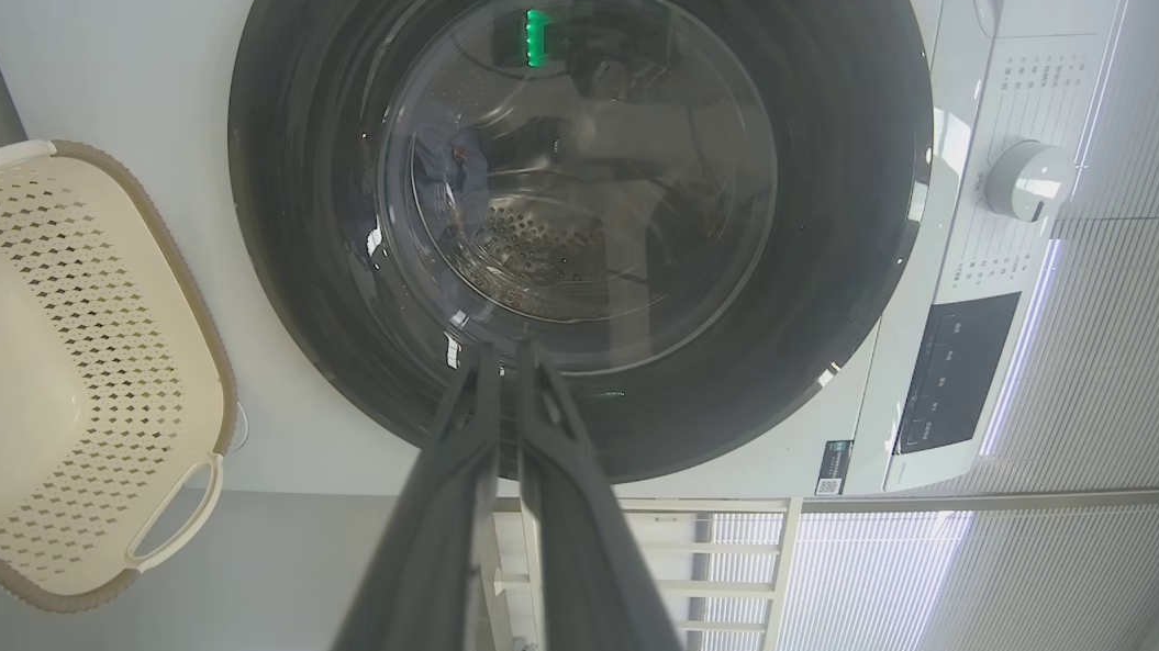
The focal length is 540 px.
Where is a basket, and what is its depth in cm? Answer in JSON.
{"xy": [25, 380], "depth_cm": 42.3}
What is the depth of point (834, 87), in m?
0.328
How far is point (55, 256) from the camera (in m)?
0.414
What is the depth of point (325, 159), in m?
0.373
